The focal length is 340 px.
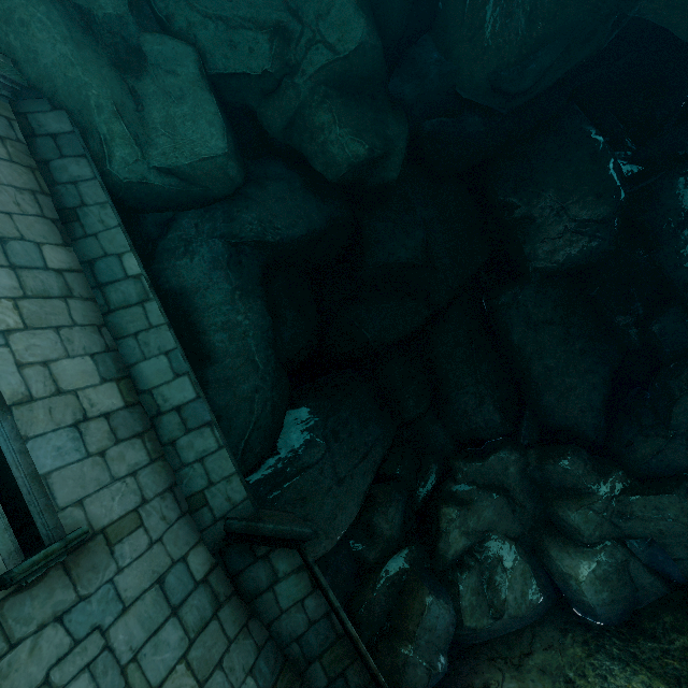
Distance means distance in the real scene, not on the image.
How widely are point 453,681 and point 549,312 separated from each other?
10640mm

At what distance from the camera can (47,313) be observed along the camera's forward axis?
3439 mm

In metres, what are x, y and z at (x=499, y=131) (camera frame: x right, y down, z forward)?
(3.80, -5.20, 8.42)

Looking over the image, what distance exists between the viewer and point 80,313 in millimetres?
3719

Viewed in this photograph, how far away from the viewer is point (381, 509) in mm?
10266

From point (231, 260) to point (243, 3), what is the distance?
3563 mm

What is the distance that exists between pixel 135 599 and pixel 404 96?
9750 mm

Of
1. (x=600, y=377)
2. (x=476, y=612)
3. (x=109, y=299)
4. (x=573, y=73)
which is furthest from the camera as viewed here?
(x=600, y=377)

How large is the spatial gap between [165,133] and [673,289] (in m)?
12.8

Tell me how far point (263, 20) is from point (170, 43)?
4.58 ft

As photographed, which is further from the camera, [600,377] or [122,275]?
[600,377]

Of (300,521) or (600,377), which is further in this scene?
(600,377)

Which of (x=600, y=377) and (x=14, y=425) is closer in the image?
(x=14, y=425)

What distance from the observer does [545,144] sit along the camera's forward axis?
10.4 metres

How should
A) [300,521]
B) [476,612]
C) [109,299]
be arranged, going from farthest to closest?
[476,612], [300,521], [109,299]

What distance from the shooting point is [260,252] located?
627cm

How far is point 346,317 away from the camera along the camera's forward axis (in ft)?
33.2

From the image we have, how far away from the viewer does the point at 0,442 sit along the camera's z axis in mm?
2746

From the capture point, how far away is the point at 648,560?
9.10 metres

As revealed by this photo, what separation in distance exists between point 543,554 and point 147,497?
11.4 meters

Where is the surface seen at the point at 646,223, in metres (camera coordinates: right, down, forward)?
(8.54, -3.41, 9.71)

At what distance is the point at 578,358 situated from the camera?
34.3ft

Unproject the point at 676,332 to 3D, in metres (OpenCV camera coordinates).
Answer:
(9.54, -0.32, 9.87)
